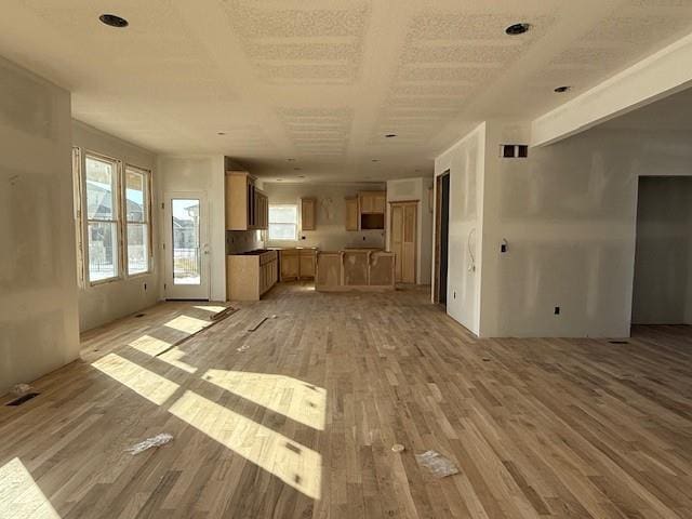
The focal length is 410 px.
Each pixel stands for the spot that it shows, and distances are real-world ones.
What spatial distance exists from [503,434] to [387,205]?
8.81 meters

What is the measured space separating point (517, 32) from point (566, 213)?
123 inches

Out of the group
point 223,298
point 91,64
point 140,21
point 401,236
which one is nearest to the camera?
point 140,21

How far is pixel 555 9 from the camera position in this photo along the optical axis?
8.17 ft

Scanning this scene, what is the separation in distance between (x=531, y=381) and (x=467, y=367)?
602 millimetres

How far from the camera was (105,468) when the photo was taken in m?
2.32

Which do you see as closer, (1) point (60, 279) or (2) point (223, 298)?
(1) point (60, 279)

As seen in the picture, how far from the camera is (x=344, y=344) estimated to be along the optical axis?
16.2ft

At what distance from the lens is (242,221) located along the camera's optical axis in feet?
25.7

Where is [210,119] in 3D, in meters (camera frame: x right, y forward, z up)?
(-1.64, 5.02, 1.70)

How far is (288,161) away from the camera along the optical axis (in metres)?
8.13

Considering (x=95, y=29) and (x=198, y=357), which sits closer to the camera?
(x=95, y=29)

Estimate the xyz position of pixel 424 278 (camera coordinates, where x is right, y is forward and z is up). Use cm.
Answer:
(200, 1055, -48)

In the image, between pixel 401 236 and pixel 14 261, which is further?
pixel 401 236

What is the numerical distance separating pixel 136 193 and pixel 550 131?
629 centimetres

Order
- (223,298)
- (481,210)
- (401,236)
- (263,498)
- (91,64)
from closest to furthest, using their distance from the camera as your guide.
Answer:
(263,498) → (91,64) → (481,210) → (223,298) → (401,236)

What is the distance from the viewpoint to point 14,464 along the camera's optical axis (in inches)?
93.1

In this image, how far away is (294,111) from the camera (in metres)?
4.67

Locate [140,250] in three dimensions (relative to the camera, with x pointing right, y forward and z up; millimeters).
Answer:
(-3523, 7082, 157)

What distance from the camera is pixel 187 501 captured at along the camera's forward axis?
2055mm

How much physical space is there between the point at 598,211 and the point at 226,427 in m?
5.03

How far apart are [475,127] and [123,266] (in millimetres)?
5548

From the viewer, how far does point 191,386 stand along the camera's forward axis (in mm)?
3572
